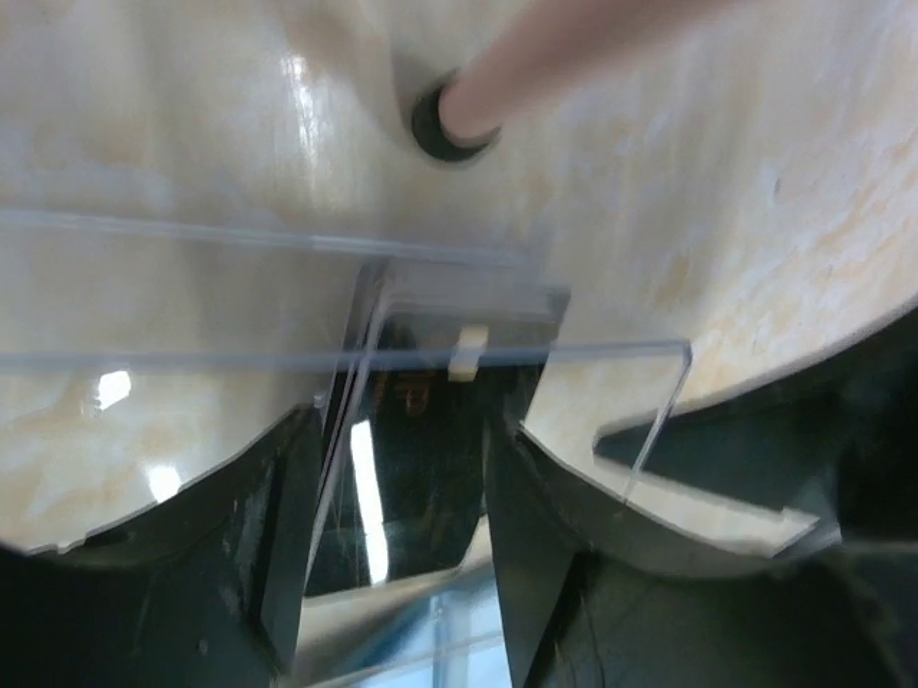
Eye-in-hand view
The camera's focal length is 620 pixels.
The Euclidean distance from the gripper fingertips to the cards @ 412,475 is 20 mm.
